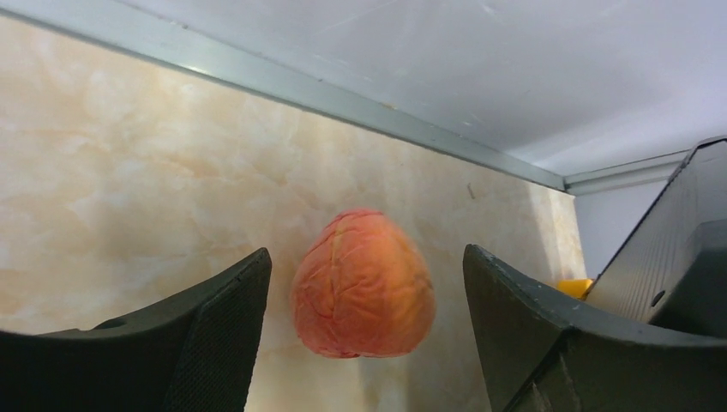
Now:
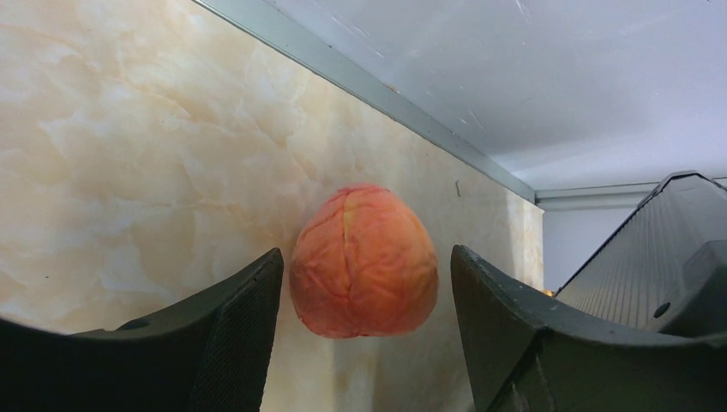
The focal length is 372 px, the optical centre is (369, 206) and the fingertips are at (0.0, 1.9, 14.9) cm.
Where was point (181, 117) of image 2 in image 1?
[185, 176]
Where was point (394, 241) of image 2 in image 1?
[375, 263]
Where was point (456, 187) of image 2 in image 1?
[468, 190]
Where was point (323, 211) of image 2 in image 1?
[320, 237]
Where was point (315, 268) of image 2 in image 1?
[306, 290]
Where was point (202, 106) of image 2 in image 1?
[203, 163]
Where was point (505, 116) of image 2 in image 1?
[508, 112]
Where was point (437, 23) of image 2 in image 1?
[415, 41]
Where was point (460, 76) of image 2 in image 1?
[452, 84]
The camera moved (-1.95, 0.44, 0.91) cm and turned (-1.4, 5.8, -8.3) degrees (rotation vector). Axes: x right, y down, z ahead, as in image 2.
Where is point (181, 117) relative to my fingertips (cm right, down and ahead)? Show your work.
In image 1: (185, 176)
Lens distortion: small
Corrected for the turn = (185, 176) rotated by (1.4, -5.8, 8.3) degrees = (142, 134)
Shift in x = 142 - 181 = -39 px
Pixels from centre = 142 - 369 = -227 px
Depth = (focal length * move right - pixels from centre * move ahead) / shift = (372 * (-1.95) - (-227) * 0.91) / (-39) = (-725.4 - (-206.57)) / (-39) = -518.83 / (-39) = 13.3 cm
Right of the camera = (x - centre x) * depth / focal length = (181 - 369) * 13.3 / 372 = -6.7 cm
Down from the camera = (y - centre y) * depth / focal length = (117 - 206) * 13.3 / 372 = -3.2 cm
From the fingertips = (right, down, depth) - fingertips = (-6.7, -3.2, 13.3) - (0.0, 1.9, 14.9) = (-6.7, -5.1, -1.6) cm
Would closing now pinch that exact spot? no
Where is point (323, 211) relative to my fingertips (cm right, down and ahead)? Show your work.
In image 1: (320, 237)
Lens distortion: small
Corrected for the turn = (320, 237) rotated by (1.4, -5.8, 8.3) degrees = (278, 218)
Shift in x = 278 - 323 = -45 px
Pixels from centre = 278 - 369 = -91 px
Depth = (focal length * move right - pixels from centre * move ahead) / shift = (372 * (-1.95) - (-91) * 0.91) / (-45) = (-725.4 - (-82.81)) / (-45) = -642.59 / (-45) = 14.3 cm
Right of the camera = (x - centre x) * depth / focal length = (323 - 369) * 14.3 / 372 = -1.8 cm
Down from the camera = (y - centre y) * depth / focal length = (211 - 206) * 14.3 / 372 = 0.2 cm
From the fingertips = (right, down, depth) - fingertips = (-1.8, 0.2, 14.3) - (0.0, 1.9, 14.9) = (-1.8, -1.7, -0.6) cm
Would closing now pinch that exact spot? maybe
